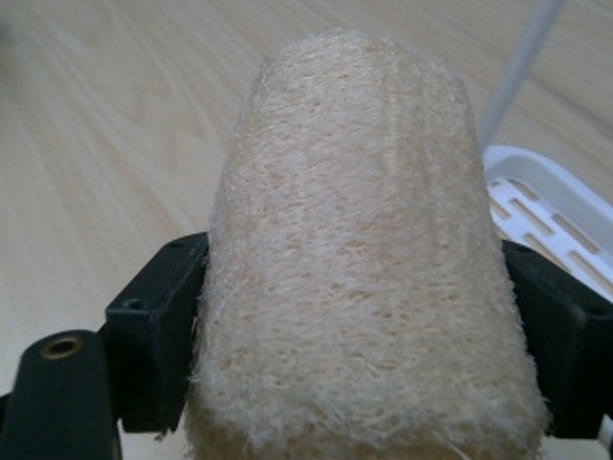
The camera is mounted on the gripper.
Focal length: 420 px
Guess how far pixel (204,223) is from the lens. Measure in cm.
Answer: 17.9 centimetres
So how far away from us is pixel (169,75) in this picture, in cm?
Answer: 23.1 centimetres
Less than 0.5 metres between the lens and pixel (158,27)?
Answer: yes
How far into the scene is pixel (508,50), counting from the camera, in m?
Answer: 0.241 metres
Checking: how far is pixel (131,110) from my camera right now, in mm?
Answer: 217 millimetres
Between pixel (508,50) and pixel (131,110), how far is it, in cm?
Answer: 21.4 centimetres
